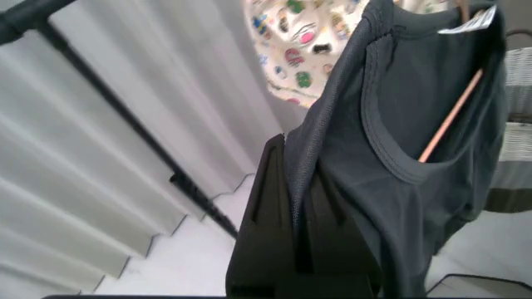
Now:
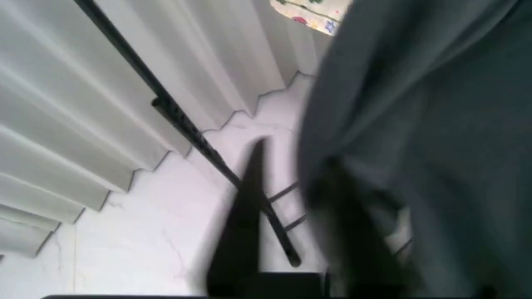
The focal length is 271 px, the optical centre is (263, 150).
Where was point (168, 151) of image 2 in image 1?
[185, 215]
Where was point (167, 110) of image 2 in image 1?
[182, 185]
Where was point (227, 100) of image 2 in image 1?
[239, 165]
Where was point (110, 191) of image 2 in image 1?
[129, 257]
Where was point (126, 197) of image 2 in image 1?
[145, 262]
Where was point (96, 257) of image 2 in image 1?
out of view
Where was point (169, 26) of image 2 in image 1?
[187, 106]
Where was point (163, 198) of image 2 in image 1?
[179, 262]
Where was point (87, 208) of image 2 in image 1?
[107, 275]
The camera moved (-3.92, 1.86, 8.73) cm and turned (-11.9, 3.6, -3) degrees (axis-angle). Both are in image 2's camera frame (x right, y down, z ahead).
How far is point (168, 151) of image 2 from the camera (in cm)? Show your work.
In image 1: (185, 215)
Lens distortion: small
Without the rotation = (185, 215) rotated by (11.9, -3.6, 3) degrees = (167, 154)
Disparity in y = 154 - 151 = 3 px, too small to triangulate
Depth ≈ 145.6 cm
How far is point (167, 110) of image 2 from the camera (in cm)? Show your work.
In image 1: (182, 185)
Lens distortion: small
Without the rotation = (182, 185) rotated by (11.9, -3.6, 3) degrees = (163, 124)
Disparity in y = 124 - 110 = 14 px
Pixels from centre = 124 - 150 = -26 px
Depth = (focal length * move down - pixels from centre * move ahead) / disparity = (271 * 1.86 - (-26) * 8.73) / 14 = (504.06 - (-226.98)) / 14 = 731.04 / 14 = 52.2 cm
